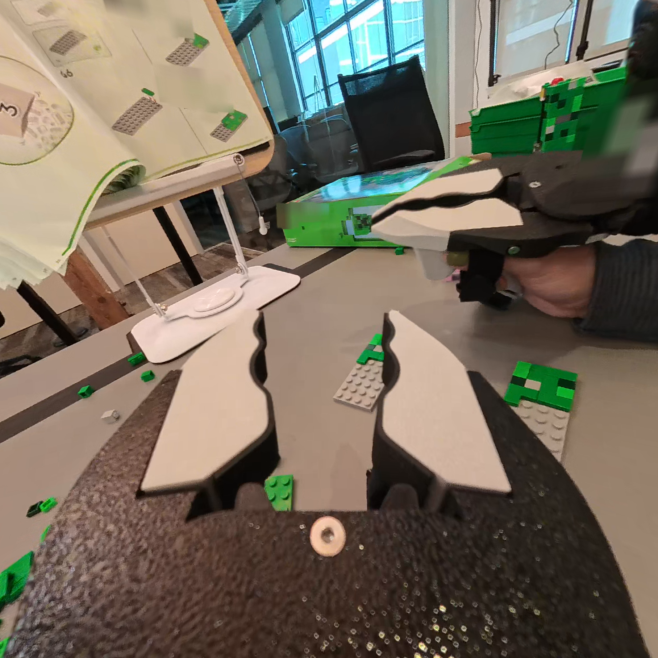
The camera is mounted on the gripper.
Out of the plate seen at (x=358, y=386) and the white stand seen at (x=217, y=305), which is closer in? Closer: the plate
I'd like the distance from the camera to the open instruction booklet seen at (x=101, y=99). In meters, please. Roughly 0.292 meters.
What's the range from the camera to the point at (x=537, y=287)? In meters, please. It's roughly 0.216 meters from the lens.
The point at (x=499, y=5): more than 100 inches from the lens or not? Yes.
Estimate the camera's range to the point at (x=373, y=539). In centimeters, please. Close to 4.9 centimeters.
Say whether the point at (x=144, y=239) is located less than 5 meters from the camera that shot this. Yes.
